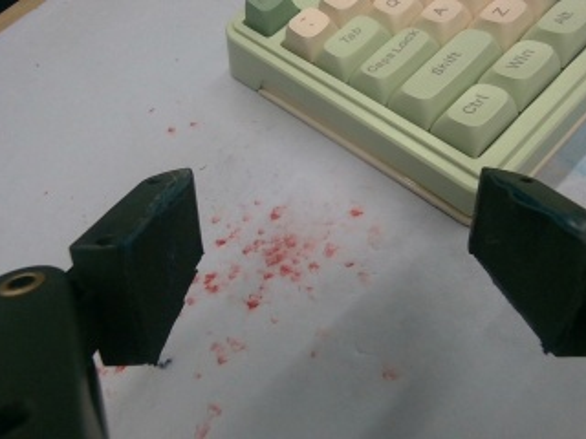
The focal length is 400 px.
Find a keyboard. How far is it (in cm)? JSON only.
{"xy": [451, 86], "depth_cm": 13.0}
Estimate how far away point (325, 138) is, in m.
0.17
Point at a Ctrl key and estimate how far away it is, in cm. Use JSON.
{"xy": [480, 114], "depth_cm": 12.2}
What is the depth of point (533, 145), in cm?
12.2
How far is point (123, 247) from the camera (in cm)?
7.1
